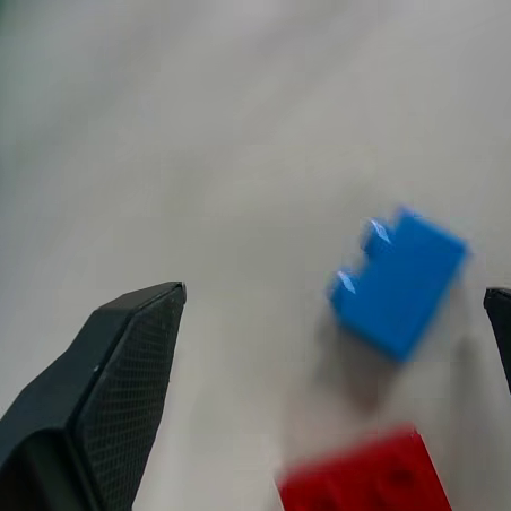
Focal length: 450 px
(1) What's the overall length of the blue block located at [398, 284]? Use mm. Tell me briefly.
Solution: around 34 millimetres
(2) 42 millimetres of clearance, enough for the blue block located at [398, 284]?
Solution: yes
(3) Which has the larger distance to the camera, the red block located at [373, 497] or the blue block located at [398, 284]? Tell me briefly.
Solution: Probably the blue block.
